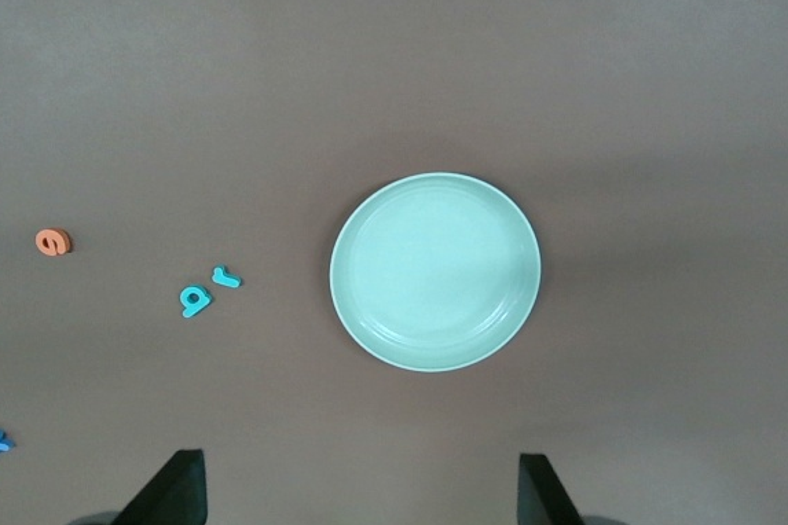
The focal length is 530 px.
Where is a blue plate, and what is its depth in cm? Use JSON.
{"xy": [436, 265], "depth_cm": 51.8}
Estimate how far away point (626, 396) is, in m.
0.58
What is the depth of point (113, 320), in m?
0.52
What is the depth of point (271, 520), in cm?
61.3
